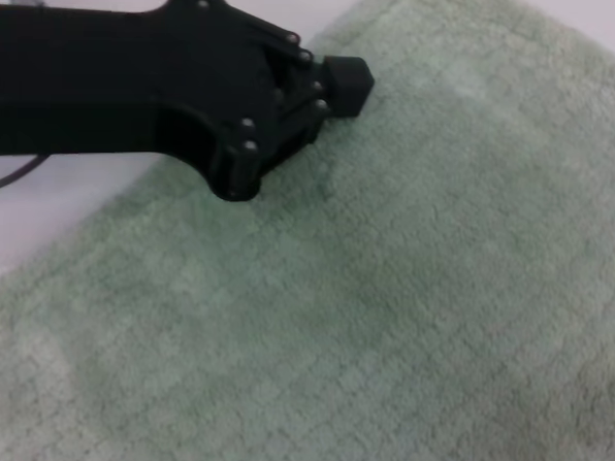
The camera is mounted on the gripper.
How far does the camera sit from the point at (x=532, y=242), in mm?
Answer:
228 mm
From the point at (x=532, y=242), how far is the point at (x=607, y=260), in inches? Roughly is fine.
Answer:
1 in
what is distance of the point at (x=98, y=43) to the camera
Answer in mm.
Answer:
192 mm
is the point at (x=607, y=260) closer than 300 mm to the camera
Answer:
yes
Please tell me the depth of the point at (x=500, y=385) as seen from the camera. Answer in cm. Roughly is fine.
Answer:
21 cm
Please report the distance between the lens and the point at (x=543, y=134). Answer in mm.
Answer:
247 mm
